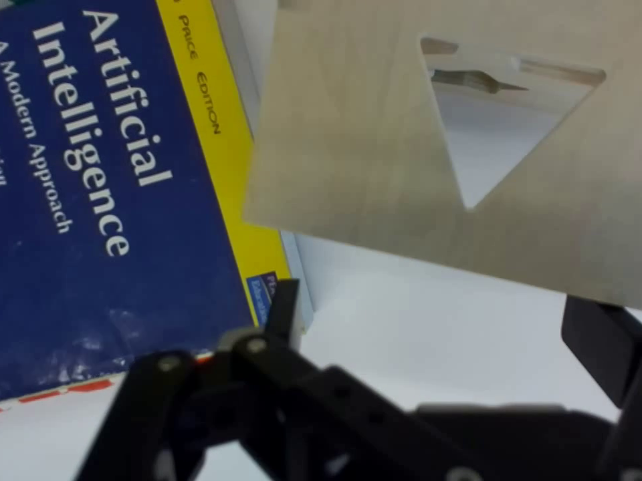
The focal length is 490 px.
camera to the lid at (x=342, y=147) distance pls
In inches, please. 5.4
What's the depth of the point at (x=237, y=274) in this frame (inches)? 9.4
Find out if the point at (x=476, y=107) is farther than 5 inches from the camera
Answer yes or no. Yes
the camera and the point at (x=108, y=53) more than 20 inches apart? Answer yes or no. No
